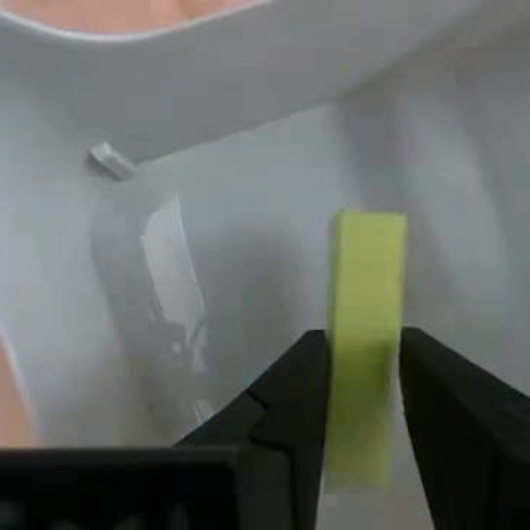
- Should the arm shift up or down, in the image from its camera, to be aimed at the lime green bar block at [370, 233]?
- Go up.
